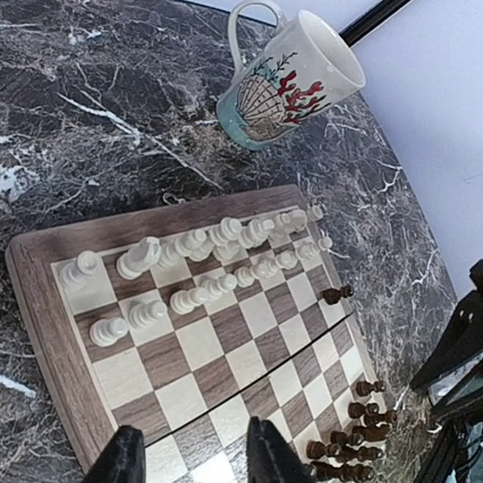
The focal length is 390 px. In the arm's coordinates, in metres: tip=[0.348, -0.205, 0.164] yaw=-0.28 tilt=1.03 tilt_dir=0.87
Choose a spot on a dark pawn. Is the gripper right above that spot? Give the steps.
Dark pawn: pixel (331, 296)
Spot straight below the gripper: (57, 424)
Gap right in the image ≈ 0.233 m
Gap up in the image ≈ 0.111 m
Image right, in the arm's axes = (cos(yaw), sin(yaw)) = (cos(-0.28), sin(-0.28)) = (0.961, -0.276)
Image up, in the arm's axes = (-sin(yaw), cos(yaw)) = (0.276, 0.961)
Move = gap right × image right + gap up × image up = 0.233 × (0.961, -0.276) + 0.111 × (0.276, 0.961) = (0.255, 0.042) m
New position = tip + move = (0.348, -0.205) + (0.255, 0.042) = (0.603, -0.163) m
Length of the move = √(0.255² + 0.042²) = 0.258 m
Lined up (within 0.02 m)? 0.258 ≥ 0.02, so no
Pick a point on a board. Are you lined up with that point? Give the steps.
Board: pixel (271, 353)
Spot straight below the gripper: (57, 424)
Gap right in the image ≈ 0.155 m
Gap up in the image ≈ 0.055 m
Image right, in the arm's axes = (cos(yaw), sin(yaw)) = (cos(-0.28), sin(-0.28)) = (0.961, -0.276)
Image up, in the arm's axes = (-sin(yaw), cos(yaw)) = (0.276, 0.961)
Move = gap right × image right + gap up × image up = 0.155 × (0.961, -0.276) + 0.055 × (0.276, 0.961) = (0.164, 0.010) m
New position = tip + move = (0.348, -0.205) + (0.164, 0.010) = (0.512, -0.195) m
Length of the move = √(0.164² + 0.010²) = 0.164 m
Lined up (within 0.02 m)? 0.164 ≥ 0.02, so no
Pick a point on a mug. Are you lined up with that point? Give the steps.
Mug: pixel (306, 69)
Spot straight below the gripper: (57, 424)
Gap right in the image ≈ 0.138 m
Gap up in the image ≈ 0.269 m
Image right, in the arm's axes = (cos(yaw), sin(yaw)) = (cos(-0.28), sin(-0.28)) = (0.961, -0.276)
Image up, in the arm's axes = (-sin(yaw), cos(yaw)) = (0.276, 0.961)
Move = gap right × image right + gap up × image up = 0.138 × (0.961, -0.276) + 0.269 × (0.276, 0.961) = (0.207, 0.220) m
New position = tip + move = (0.348, -0.205) + (0.207, 0.220) = (0.555, 0.015) m
Length of the move = √(0.207² + 0.220²) = 0.302 m
Lined up (within 0.02 m)? 0.302 ≥ 0.02, so no
